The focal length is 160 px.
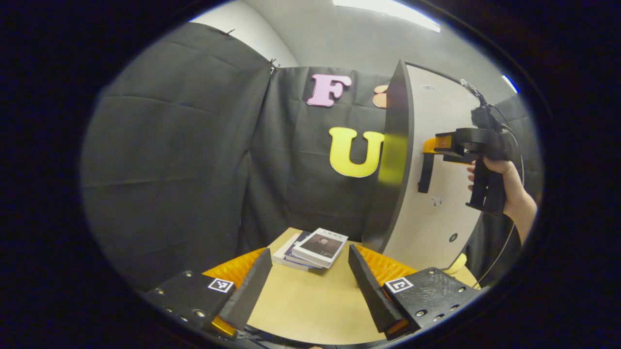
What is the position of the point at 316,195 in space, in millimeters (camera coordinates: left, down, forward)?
(-41, 127, 943)

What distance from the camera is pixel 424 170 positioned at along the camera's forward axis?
0.34m

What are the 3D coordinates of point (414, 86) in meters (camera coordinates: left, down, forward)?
(-0.326, -0.323, 0.319)

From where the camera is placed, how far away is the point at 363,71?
0.90 m

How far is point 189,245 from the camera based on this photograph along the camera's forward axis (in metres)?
0.56

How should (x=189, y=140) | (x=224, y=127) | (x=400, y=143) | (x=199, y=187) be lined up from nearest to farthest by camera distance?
1. (x=400, y=143)
2. (x=189, y=140)
3. (x=199, y=187)
4. (x=224, y=127)

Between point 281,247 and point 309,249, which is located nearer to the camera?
point 309,249

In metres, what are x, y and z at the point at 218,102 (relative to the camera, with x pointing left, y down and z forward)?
(0.492, -0.458, 0.630)

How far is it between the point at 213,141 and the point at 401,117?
33.55 inches

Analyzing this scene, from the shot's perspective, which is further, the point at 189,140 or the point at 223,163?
the point at 223,163

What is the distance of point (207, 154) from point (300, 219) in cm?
72.2

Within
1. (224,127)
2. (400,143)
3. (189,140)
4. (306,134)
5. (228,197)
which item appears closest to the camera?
(400,143)

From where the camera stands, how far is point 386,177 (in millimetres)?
552

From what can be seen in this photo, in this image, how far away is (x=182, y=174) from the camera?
0.54m

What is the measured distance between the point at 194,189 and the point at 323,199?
734 mm

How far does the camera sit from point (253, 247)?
104.9cm

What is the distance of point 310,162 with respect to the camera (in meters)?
0.94

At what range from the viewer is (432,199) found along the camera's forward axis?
349 millimetres

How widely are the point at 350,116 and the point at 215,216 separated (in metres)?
1.08

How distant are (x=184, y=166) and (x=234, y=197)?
0.40 m

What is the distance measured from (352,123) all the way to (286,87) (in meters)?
0.57

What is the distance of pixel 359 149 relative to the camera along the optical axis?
35.17 inches

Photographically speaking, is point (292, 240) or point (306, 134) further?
point (306, 134)
